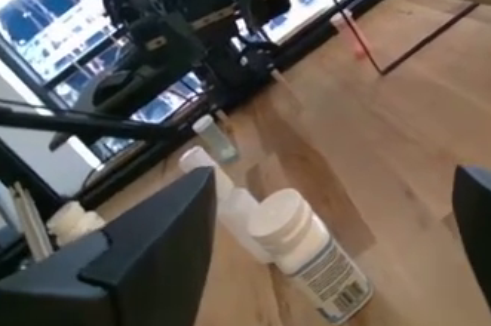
The small bottle seen at 288,228 length in centimetres? Roughly is fine.
Answer:
about 9 cm
How wide is the small bottle seen at 288,228, so I know how far to open the claw in centimetres? Roughly is fine.
Answer:
about 3 cm
Could you work out the distance between the small bottle seen at 288,228 and the white cap seen at 205,122 in centimetres? Roughly is fine.
Answer:
about 33 cm
